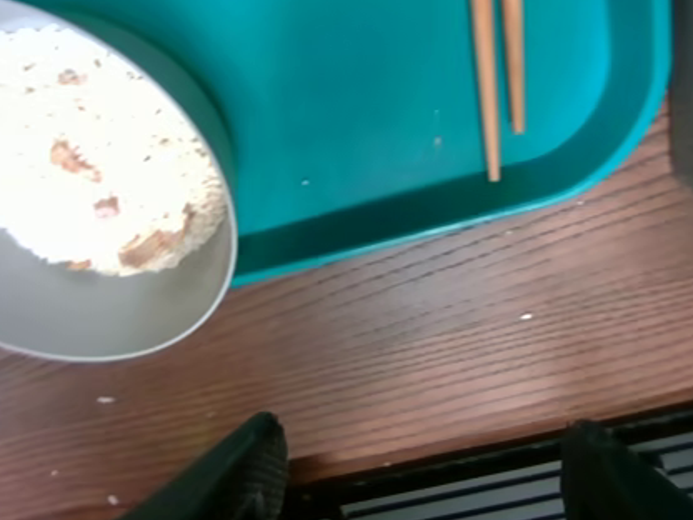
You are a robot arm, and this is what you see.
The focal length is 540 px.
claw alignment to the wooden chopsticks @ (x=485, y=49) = Right: 0.020 m, up: 0.053 m.
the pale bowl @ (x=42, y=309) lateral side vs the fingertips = Left.
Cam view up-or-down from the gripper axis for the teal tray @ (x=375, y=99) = Up.
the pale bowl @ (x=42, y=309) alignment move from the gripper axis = Left: 0.141 m, down: 0.034 m.
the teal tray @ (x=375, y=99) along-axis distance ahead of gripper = 0.126 m.
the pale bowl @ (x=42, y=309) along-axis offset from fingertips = 0.097 m.
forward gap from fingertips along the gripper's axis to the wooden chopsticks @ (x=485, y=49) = 0.121 m.
